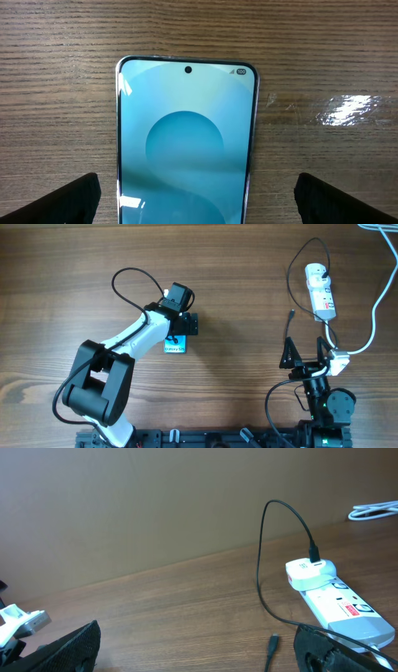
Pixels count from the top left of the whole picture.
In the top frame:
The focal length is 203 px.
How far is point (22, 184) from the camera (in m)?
0.11
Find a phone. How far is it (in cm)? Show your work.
Pixel: (186, 143)
Endpoints: (117, 139), (252, 139)
Span in the image = 252 - 117 = 135 px
Physical span ≈ 7.4 cm
Distance from the camera = focal length · physical span / span in the image = 203 · 7.4 / 135 = 11.1 cm
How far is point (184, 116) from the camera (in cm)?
10.7
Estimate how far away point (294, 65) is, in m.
0.11
